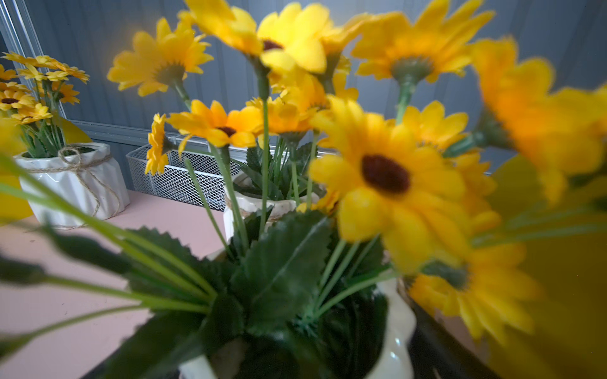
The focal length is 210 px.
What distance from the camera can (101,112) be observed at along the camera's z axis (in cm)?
52.8

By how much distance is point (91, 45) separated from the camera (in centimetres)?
46.4

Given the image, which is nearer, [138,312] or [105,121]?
[138,312]

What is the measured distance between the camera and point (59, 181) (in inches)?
9.46

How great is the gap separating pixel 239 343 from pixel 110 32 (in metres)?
0.612

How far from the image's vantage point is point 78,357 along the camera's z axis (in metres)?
0.136

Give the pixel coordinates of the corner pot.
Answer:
[394,327]

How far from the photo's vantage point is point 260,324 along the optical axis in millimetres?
70

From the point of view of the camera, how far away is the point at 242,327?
0.230ft

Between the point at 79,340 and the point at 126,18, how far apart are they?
1.671 feet

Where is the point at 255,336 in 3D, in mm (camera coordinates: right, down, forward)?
(-12, 45, 68)

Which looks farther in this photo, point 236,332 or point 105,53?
point 105,53

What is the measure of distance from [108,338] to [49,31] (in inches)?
27.83

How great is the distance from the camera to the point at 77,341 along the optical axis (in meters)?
0.144

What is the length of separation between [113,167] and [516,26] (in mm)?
507

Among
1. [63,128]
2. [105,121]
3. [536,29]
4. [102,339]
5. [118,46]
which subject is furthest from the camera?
[105,121]

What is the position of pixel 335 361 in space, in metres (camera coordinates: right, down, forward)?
(0.014, 0.054, 0.070)

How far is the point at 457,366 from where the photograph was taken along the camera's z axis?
0.051 metres
